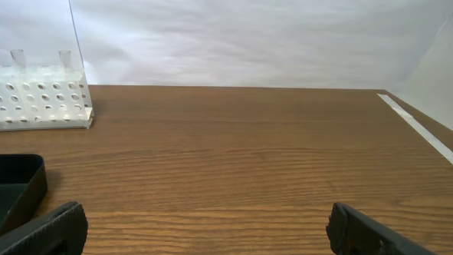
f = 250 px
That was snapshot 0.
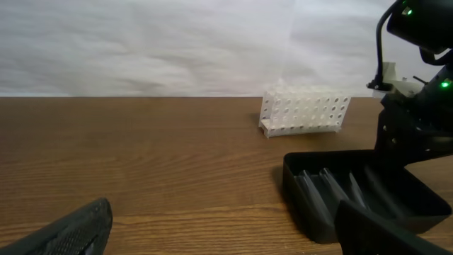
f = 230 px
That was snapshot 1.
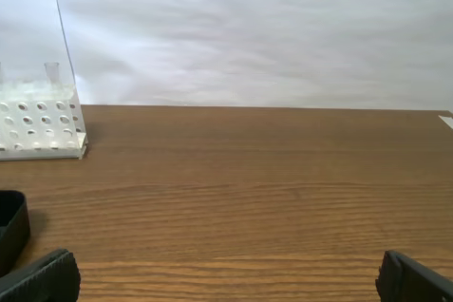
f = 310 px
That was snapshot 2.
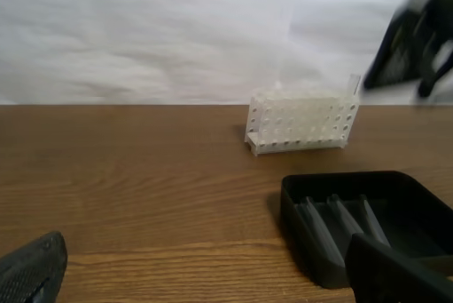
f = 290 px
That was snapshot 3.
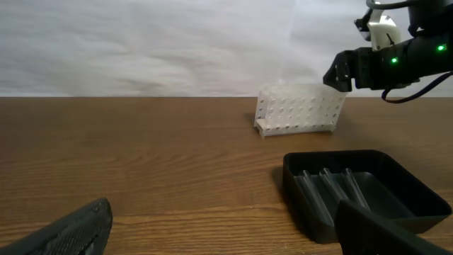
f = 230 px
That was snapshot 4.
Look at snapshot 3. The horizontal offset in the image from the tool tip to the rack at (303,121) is 15 cm right.
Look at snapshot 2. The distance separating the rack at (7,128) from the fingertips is 43 cm.
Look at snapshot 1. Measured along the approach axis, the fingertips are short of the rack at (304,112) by 37 cm.
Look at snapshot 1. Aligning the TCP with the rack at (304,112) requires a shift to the right.
